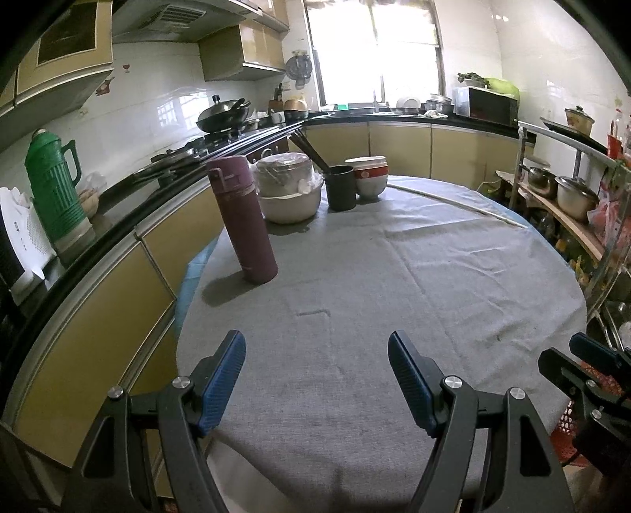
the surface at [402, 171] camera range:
148 centimetres
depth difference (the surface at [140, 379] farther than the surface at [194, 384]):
35 centimetres
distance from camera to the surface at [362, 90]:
167 centimetres
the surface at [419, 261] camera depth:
41 centimetres
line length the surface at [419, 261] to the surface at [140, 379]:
66 centimetres
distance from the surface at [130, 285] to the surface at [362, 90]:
219 centimetres
